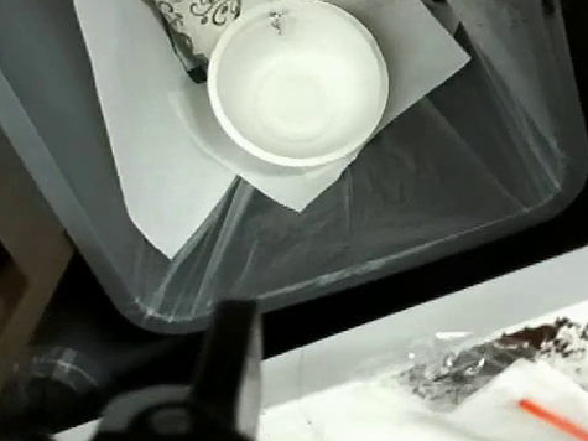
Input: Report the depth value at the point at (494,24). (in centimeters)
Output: roughly 63.5 cm
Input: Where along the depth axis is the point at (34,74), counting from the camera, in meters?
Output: roughly 0.666 m
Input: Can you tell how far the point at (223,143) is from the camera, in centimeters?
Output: roughly 81.1 cm
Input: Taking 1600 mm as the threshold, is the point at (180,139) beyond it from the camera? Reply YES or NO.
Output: NO
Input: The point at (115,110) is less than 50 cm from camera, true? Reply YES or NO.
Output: NO
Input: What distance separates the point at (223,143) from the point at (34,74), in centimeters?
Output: roughly 19.5 cm
